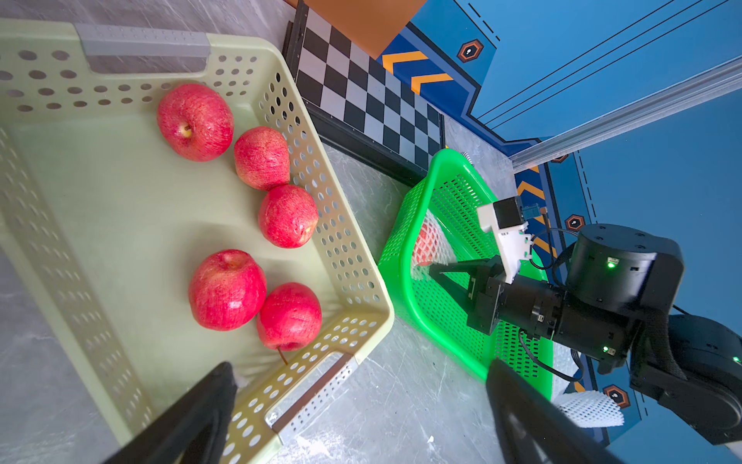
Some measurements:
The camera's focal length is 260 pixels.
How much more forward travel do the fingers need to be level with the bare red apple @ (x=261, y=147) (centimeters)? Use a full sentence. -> The fingertips would draw even with the bare red apple @ (x=261, y=147) after a forward move of 19.1 cm.
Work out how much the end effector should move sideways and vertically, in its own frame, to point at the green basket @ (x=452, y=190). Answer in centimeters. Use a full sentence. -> The in-plane displacement from the gripper axis to the green basket @ (x=452, y=190) amounts to 15.4 cm to the right and 6.1 cm down.
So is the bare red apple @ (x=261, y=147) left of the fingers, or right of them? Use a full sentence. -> In this image, the bare red apple @ (x=261, y=147) sits on the gripper's left.
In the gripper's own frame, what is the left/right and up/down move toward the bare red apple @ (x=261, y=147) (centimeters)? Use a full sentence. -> To center the bare red apple @ (x=261, y=147) on the tool axis, the gripper moves 9.7 cm to the left and 4.0 cm up.
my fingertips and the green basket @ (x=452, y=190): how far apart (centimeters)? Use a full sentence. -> From the end effector fingertips to the green basket it is 40.0 cm.
